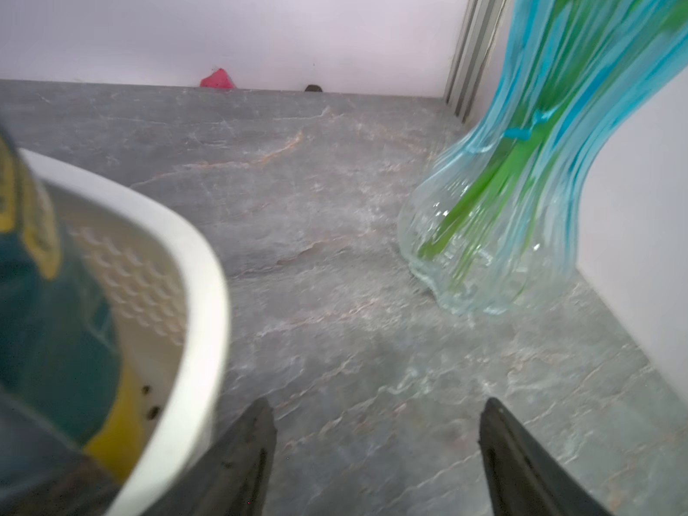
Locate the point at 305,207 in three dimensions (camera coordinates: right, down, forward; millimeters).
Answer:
(-31, -41, 255)

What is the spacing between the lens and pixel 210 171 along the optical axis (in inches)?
10.84

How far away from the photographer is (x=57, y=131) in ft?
0.97

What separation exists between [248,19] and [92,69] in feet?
0.60

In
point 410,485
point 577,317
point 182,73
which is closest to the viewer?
point 410,485

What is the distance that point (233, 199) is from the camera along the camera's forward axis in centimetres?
25.5

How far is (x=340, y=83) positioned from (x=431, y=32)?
13.8 cm

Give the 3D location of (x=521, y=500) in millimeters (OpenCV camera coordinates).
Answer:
(45, 57, 71)

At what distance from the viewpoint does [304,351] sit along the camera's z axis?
17.7 cm

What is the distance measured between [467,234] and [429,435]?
0.350 feet

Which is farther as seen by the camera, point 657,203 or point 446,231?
point 657,203

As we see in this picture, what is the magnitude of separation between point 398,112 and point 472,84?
0.379 ft

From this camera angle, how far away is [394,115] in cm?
37.2

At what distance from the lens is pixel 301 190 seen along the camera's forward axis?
26.7cm

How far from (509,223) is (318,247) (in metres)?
0.13

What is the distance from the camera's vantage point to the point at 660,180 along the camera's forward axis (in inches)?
8.01

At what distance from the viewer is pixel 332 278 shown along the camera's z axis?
0.688 ft

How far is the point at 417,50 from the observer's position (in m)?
0.39

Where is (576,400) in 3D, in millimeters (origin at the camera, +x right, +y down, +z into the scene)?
(142, 81, 165)

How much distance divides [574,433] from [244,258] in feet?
0.76

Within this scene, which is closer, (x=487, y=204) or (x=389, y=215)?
(x=487, y=204)

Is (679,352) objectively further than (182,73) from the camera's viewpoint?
No

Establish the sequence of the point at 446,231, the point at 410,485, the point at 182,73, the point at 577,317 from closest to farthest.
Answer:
1. the point at 410,485
2. the point at 446,231
3. the point at 577,317
4. the point at 182,73
